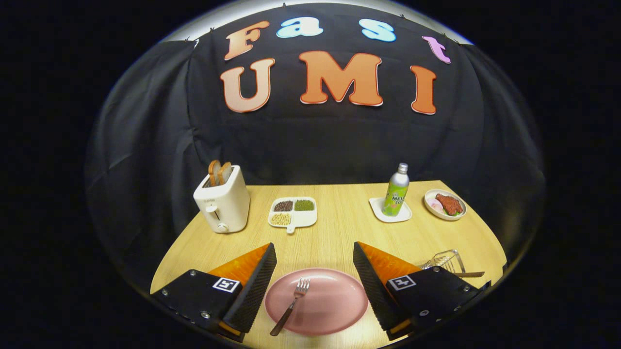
In this image, the depth of the toaster at (223, 201) is roughly 383 mm.
From the camera's viewpoint, the closer of the surface at (333, 281) and the surface at (265, 218) is the surface at (333, 281).
Between the surface at (396, 235) and the surface at (319, 66), the greater distance from the camera belongs to the surface at (319, 66).
The surface at (200, 265) lies at roughly 298 mm from the camera.
In this image, the depth of the surface at (318, 260) is roughly 363 mm.
